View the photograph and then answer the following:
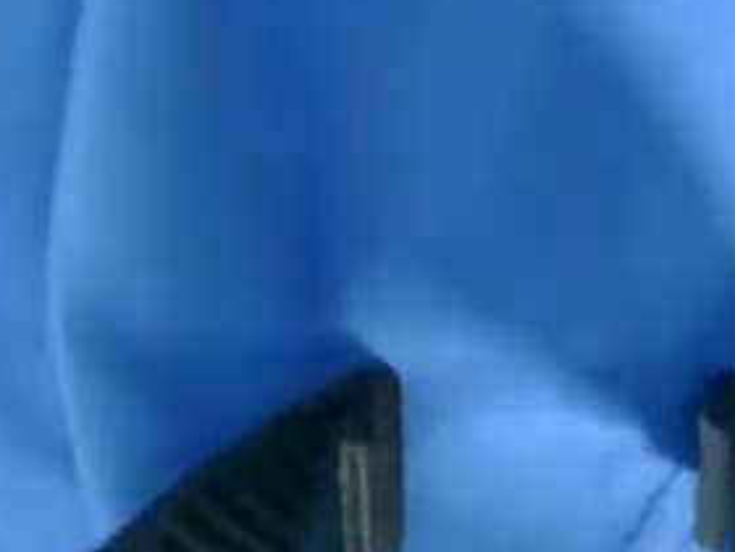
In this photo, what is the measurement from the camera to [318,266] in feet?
0.430

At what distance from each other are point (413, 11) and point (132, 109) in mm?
30

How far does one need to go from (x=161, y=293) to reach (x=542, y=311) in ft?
0.136

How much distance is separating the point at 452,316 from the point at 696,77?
37 millimetres

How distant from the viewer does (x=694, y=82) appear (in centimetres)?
11.5

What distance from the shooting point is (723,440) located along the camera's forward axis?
117mm

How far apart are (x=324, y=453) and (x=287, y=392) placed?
19 millimetres

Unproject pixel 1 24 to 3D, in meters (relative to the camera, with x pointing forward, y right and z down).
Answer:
(0.119, -0.036, -0.025)

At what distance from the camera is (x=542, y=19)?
11.4 centimetres

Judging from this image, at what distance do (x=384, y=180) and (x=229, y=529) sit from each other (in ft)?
0.127

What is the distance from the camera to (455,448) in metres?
0.139

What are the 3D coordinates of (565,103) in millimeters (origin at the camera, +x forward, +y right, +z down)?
(118, 20, -17)

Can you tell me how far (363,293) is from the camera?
13.2cm

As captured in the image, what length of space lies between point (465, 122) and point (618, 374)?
0.034 meters

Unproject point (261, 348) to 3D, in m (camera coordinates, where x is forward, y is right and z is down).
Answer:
(0.136, -0.012, 0.008)

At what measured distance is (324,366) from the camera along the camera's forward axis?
0.447ft

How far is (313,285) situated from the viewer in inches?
5.20

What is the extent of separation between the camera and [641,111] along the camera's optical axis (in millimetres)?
117
